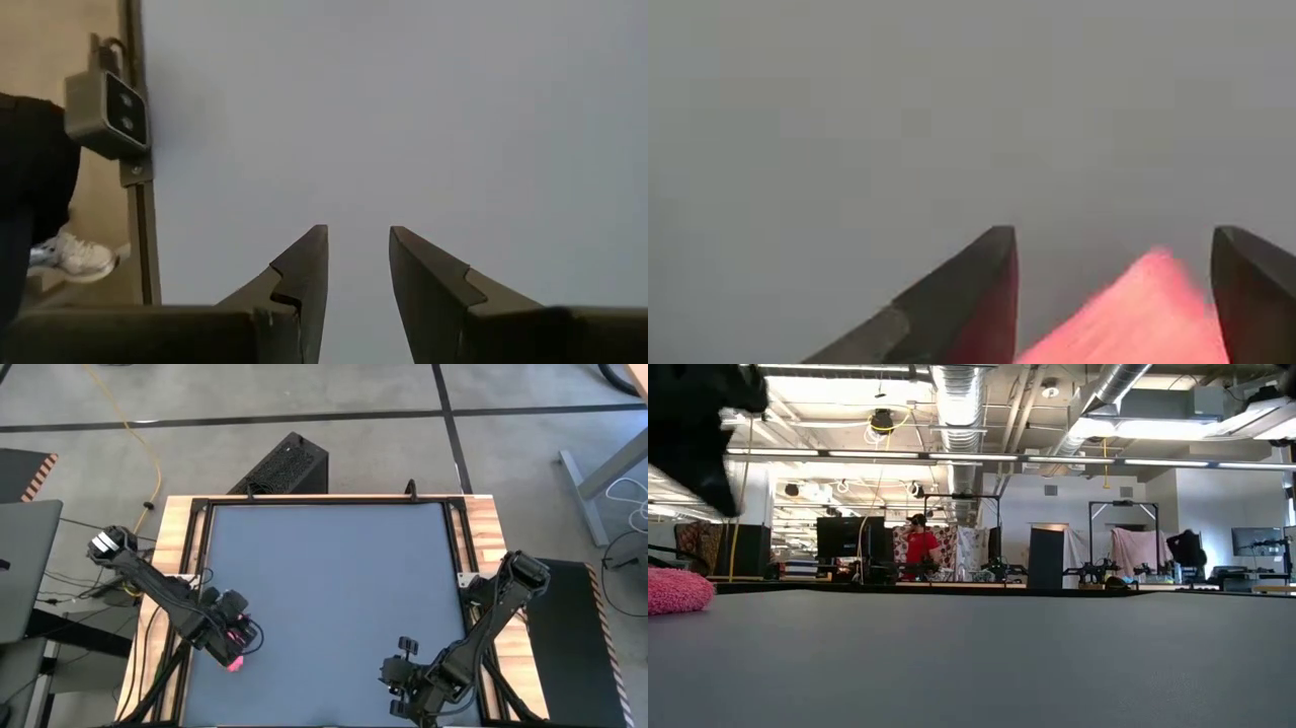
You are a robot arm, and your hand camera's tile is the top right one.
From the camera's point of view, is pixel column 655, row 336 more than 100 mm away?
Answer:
yes
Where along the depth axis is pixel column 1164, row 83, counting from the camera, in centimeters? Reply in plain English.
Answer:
Pixel column 1164, row 83 sits 18.9 cm from the camera.
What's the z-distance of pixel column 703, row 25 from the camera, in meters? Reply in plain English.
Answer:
Pixel column 703, row 25 sits 0.223 m from the camera.
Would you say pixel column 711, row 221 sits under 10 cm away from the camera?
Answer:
no
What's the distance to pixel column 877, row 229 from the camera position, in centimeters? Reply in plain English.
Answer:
Along the camera's viewing axis, pixel column 877, row 229 is 20.6 cm out.
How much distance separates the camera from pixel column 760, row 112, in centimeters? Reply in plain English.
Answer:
Pixel column 760, row 112 has a depth from the camera of 21.7 cm.
